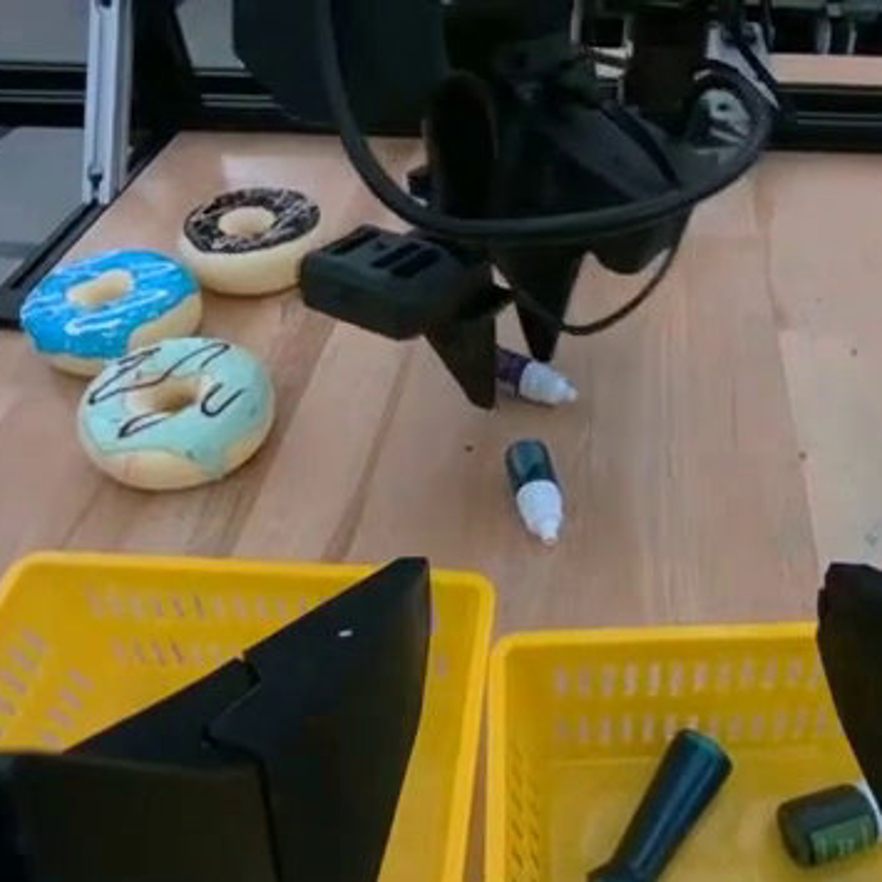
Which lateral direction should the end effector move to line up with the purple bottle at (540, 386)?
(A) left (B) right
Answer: A
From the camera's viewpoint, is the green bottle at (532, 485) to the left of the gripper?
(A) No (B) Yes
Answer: B
